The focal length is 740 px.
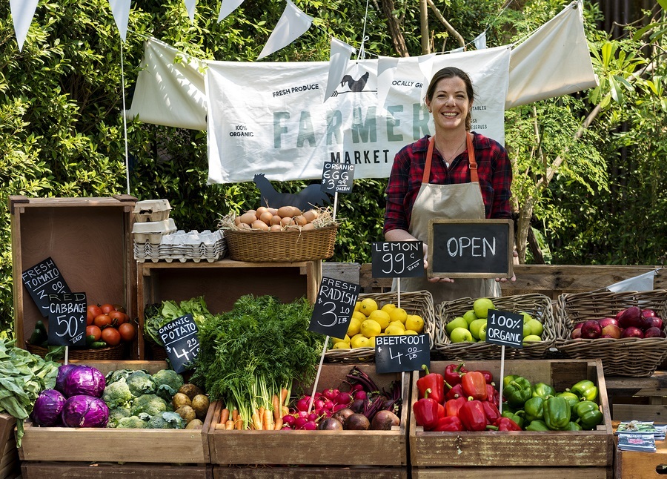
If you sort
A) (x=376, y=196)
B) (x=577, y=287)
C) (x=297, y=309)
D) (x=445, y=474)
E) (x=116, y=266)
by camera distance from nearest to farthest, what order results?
(x=445, y=474)
(x=297, y=309)
(x=116, y=266)
(x=577, y=287)
(x=376, y=196)

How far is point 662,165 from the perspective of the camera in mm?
6414

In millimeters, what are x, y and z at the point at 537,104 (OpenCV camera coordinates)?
(1764, -1162, 6426)

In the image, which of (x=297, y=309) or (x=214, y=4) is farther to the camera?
(x=214, y=4)

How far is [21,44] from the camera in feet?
9.62

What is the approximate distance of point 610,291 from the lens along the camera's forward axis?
3.61m

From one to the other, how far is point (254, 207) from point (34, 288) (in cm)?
268

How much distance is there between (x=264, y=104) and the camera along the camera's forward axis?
209 inches

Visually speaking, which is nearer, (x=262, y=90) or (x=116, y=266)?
(x=116, y=266)

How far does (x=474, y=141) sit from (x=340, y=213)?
2.84 m

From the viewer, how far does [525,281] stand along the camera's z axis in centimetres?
509

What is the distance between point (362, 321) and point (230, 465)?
38.7 inches

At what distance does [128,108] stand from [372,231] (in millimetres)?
2358

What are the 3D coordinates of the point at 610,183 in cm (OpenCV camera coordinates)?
(258, -52, 693)

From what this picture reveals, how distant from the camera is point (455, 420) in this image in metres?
2.70

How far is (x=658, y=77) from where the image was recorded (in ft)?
19.9

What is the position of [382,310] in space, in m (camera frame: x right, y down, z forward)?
(0.23, 0.33, 3.47)

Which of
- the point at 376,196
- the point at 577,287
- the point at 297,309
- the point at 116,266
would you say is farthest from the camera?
the point at 376,196

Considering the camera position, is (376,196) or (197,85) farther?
(376,196)

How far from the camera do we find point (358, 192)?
6.55 m

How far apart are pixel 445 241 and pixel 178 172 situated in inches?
134

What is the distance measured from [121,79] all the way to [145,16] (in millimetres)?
491

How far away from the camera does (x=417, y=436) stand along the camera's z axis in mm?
2652
